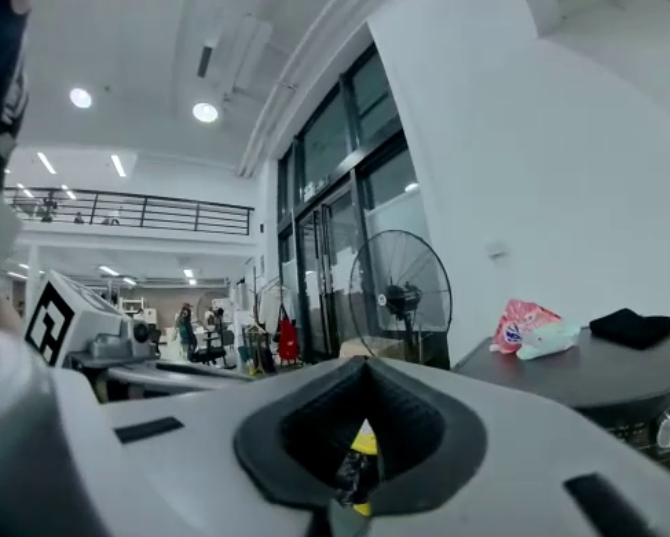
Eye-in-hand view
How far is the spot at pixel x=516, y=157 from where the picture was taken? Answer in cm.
About 75.9 centimetres.

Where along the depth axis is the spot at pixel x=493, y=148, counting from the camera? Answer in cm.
About 85.6 centimetres.

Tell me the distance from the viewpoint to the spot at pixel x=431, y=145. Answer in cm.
About 118.7 centimetres.

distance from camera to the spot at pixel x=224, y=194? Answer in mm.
About 4854 millimetres.

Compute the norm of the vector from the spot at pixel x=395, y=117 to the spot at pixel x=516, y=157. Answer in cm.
About 141.3 centimetres.

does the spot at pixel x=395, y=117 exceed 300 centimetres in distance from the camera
No.

